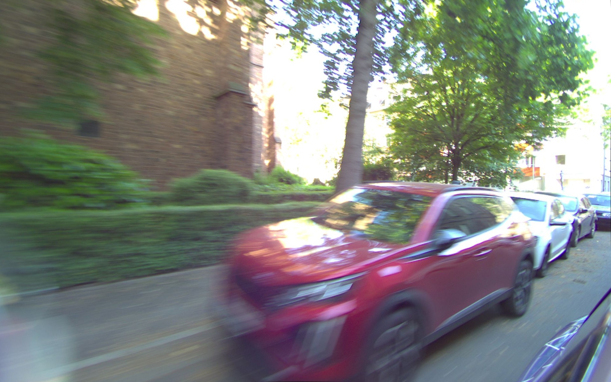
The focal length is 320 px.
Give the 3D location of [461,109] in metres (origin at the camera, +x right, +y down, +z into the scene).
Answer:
(8.27, -3.87, 16.31)

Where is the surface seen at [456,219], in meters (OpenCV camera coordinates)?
(1.73, 0.35, 3.51)

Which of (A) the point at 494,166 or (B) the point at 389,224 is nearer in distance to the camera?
(B) the point at 389,224

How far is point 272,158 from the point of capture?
26277mm

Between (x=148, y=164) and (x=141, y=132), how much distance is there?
1.14 meters

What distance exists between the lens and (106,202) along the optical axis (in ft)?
16.7

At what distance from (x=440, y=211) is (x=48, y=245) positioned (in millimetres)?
4663

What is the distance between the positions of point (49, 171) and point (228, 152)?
831cm

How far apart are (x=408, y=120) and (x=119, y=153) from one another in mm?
14219

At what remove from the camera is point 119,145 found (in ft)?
36.7

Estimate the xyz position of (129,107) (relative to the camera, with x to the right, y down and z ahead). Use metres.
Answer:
(-6.18, -2.77, 11.38)

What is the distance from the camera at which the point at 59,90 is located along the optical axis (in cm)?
521

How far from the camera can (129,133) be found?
11.4 meters

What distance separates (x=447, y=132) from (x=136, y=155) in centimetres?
1454

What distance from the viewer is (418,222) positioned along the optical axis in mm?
4788

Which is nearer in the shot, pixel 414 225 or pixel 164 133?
pixel 414 225

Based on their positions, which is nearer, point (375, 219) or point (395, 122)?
point (375, 219)

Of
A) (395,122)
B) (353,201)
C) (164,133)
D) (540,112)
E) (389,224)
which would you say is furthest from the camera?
(395,122)

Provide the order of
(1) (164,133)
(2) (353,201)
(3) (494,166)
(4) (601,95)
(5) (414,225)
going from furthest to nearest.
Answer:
1. (4) (601,95)
2. (3) (494,166)
3. (1) (164,133)
4. (5) (414,225)
5. (2) (353,201)

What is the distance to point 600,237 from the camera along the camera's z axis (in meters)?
10.3

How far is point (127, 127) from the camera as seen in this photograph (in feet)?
37.2

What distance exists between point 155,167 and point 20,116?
24.5 ft

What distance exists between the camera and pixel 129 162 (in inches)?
448
